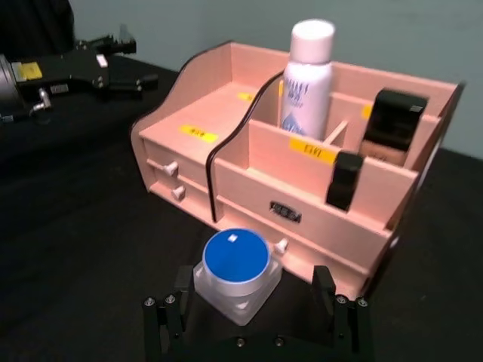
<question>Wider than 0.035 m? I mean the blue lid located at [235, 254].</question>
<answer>Yes</answer>
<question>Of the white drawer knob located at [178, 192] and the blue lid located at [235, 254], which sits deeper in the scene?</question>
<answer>The white drawer knob, by depth.</answer>
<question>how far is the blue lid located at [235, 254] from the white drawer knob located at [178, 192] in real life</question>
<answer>~0.132 m</answer>
